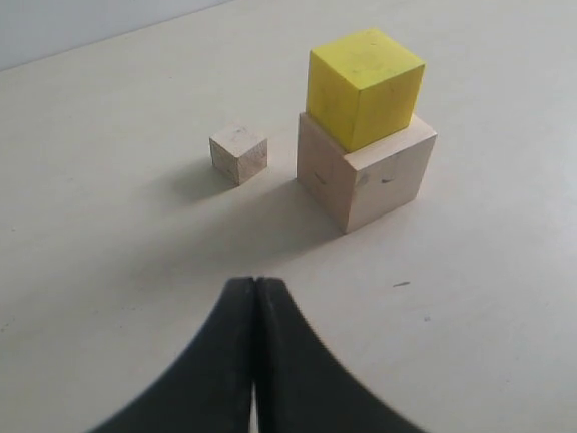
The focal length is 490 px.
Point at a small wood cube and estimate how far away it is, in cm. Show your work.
Pixel: (239, 152)
Opposite edges: (238, 127), (238, 184)
Size in pixels = 184 − 127 = 57 px
Physical size ≈ 5.4 cm
Depth = focal length × physical size / size in pixels = 490 × 5.4 / 57 = 46.4 cm
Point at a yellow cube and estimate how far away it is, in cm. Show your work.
Pixel: (364, 79)
Opposite edges: (308, 112), (420, 59)
Size in pixels = √((420 − 308)² + (112 − 59)²) = 124 px
Physical size ≈ 9.5 cm
Depth = focal length × physical size / size in pixels = 490 × 9.5 / 124 = 37.5 cm
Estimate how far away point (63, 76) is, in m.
0.602
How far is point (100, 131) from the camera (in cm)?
53.2
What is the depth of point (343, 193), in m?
0.402
